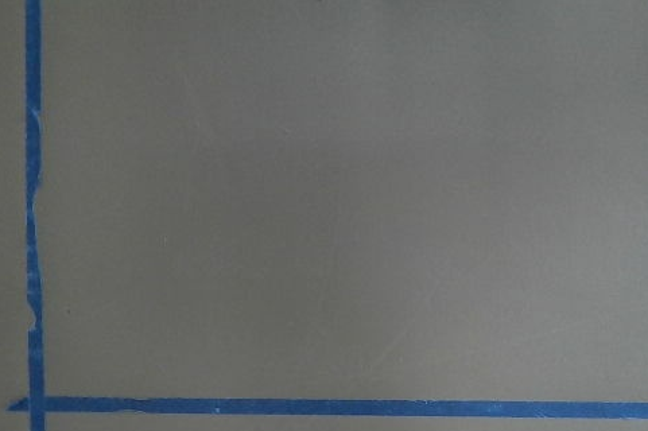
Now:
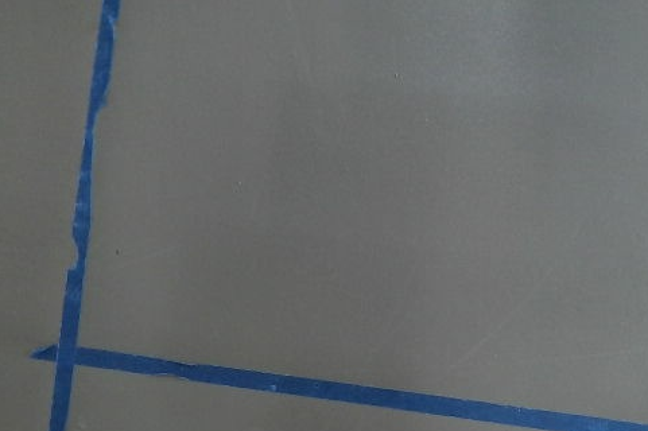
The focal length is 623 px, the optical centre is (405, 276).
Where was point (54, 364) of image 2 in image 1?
[28, 413]
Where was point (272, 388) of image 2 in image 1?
[217, 411]
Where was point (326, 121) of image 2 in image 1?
[232, 178]
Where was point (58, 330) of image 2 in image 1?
[27, 385]
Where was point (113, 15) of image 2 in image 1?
[36, 108]
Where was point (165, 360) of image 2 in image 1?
[121, 398]
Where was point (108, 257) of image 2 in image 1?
[61, 317]
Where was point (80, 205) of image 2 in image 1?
[30, 275]
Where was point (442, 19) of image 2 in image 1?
[319, 79]
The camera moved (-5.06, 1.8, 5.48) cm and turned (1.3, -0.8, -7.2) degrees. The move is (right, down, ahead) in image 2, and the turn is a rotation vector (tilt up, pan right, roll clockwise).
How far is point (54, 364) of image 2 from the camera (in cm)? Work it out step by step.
Same point in image 1: (28, 413)
Lens distortion: small
Without the rotation = (28, 413) rotated by (-1.3, 0.8, 7.2) degrees = (23, 379)
Shift in x = 23 - 54 = -31 px
Pixels from centre = 23 - 405 = -382 px
Depth = (focal length * move right - pixels from centre * move ahead) / shift = (623 * (-5.06) - (-382) * 5.48) / (-31) = (-3152.38 - (-2093.36)) / (-31) = -1059.02 / (-31) = 34.2 cm
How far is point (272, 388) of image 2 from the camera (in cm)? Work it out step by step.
Same point in image 1: (217, 411)
Lens distortion: small
Without the rotation = (217, 411) rotated by (-1.3, 0.8, 7.2) degrees = (209, 401)
Shift in x = 209 - 272 = -63 px
Pixels from centre = 209 - 405 = -196 px
Depth = (focal length * move right - pixels from centre * move ahead) / shift = (623 * (-5.06) - (-196) * 5.48) / (-63) = (-3152.38 - (-1074.08)) / (-63) = -2078.3 / (-63) = 33.0 cm
